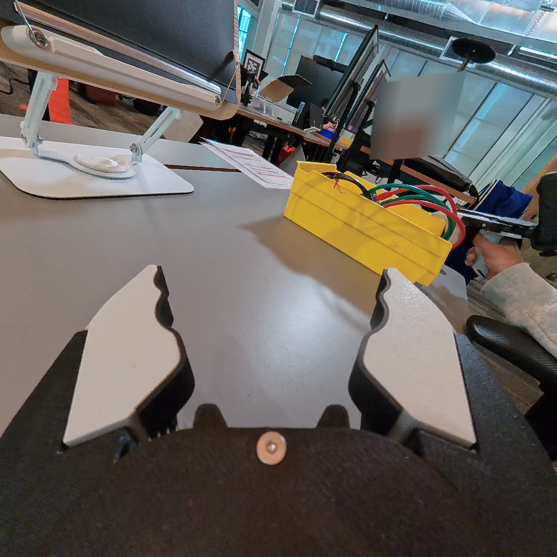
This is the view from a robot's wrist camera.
Need the closer of the bin near x=364, y=227 and the grey table near x=140, y=239 to the camera.
grey table

Need to know the nearer one: the spot at pixel x=44, y=55 or the white laptop stand near x=85, y=169.
spot at pixel x=44, y=55

What's the camera depth reading for the spot at pixel x=247, y=53 (metres)? Just the number.
2.876

How far is it from the chair armrest near x=516, y=351 over to the white laptop stand near x=85, y=169 (metres)? Just the number.
0.628

Estimate depth: the spot at pixel x=210, y=149. (Unit: metres) Just the number.
0.693

Pick the farther one: the spot at pixel x=296, y=145 or the chair armrest near x=516, y=351.
spot at pixel x=296, y=145

